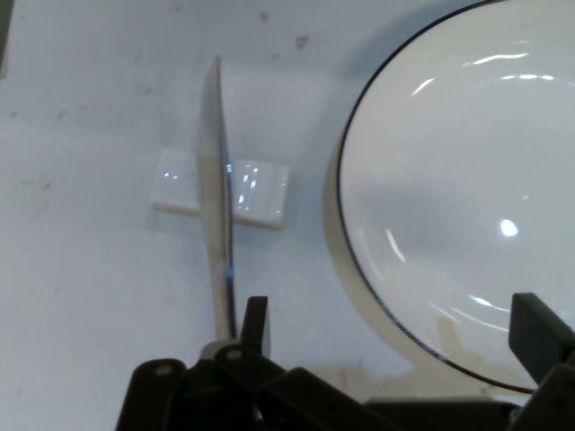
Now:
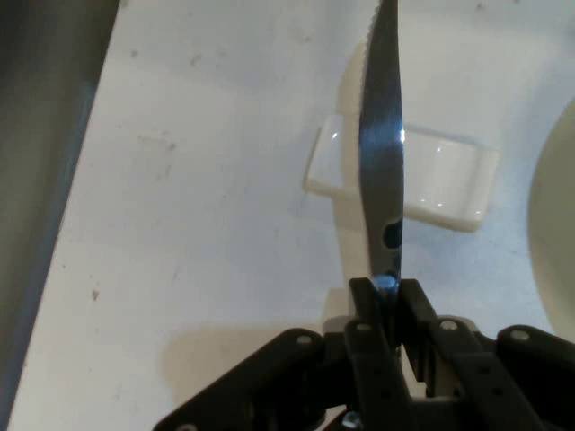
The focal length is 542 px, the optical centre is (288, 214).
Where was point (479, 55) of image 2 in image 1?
[278, 92]
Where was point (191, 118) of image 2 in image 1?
[61, 162]
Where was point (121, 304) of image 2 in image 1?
[14, 319]
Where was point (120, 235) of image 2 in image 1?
[10, 263]
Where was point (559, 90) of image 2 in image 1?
[337, 113]
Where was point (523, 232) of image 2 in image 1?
[318, 224]
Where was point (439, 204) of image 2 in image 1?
[249, 210]
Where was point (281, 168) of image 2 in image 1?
[135, 194]
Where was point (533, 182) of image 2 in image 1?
[323, 186]
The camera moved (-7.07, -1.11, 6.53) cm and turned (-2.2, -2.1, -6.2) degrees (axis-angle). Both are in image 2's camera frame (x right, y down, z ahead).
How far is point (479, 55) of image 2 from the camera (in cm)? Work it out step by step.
Match in image 1: (278, 92)
Lens distortion: small
Without the rotation = (278, 92) rotated by (2.2, 2.1, 6.2) degrees = (312, 71)
Parallax in x = 312 - 479 = -167 px
Pixels from centre = 312 - 288 = 24 px
Depth = (focal length × move right - pixels from centre × move ahead) / parallax = (542 × (-7.07) - 24 × 6.53) / (-167) = (-3831.94 - 156.72) / (-167) = -3988.66 / (-167) = 23.9 cm
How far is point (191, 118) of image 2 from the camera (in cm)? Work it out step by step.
Match in image 1: (61, 162)
Lens distortion: small
Without the rotation = (61, 162) rotated by (2.2, 2.1, 6.2) degrees = (91, 119)
Parallax in x = 91 - 191 = -100 px
Pixels from centre = 91 - 288 = -197 px
Depth = (focal length × move right - pixels from centre × move ahead) / parallax = (542 × (-7.07) - (-197) × 6.53) / (-100) = (-3831.94 - (-1286.41)) / (-100) = -2545.53 / (-100) = 25.5 cm
